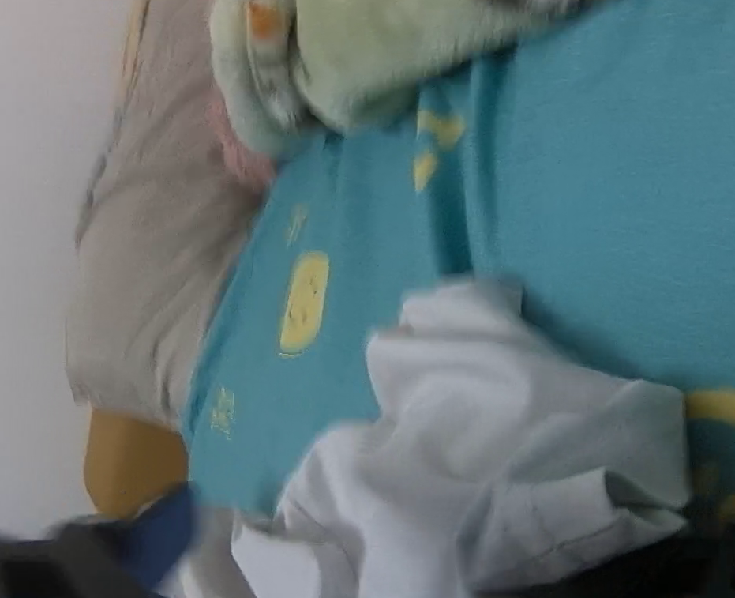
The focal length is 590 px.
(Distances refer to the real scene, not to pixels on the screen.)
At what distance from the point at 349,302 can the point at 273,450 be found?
0.121 m

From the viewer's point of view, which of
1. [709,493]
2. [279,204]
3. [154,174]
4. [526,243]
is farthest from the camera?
[154,174]

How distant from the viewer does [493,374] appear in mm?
123

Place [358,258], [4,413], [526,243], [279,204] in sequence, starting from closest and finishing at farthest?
[526,243] → [358,258] → [279,204] → [4,413]

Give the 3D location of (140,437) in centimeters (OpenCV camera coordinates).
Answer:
(-35.0, 20.8, 83.7)

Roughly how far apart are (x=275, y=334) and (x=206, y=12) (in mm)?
506

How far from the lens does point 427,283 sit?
0.221m

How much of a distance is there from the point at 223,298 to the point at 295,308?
279 mm

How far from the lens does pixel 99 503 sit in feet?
2.954

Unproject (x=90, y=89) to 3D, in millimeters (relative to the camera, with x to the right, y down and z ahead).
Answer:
(-450, -354, 849)

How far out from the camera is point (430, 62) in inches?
8.73

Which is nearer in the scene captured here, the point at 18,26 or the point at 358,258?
the point at 358,258

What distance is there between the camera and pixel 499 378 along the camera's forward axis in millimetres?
121

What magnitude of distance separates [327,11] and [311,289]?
0.197 meters

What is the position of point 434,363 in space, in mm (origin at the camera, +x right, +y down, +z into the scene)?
(16, 15, 141)

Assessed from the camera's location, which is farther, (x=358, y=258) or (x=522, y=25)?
(x=358, y=258)

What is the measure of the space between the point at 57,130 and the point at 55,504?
712 millimetres

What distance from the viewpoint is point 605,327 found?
13.6 centimetres

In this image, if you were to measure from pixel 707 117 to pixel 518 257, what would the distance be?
0.080 meters

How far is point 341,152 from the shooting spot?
0.402m

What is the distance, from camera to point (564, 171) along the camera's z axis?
0.160 meters

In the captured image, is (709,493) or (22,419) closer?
(709,493)

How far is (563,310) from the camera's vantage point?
15.3 cm
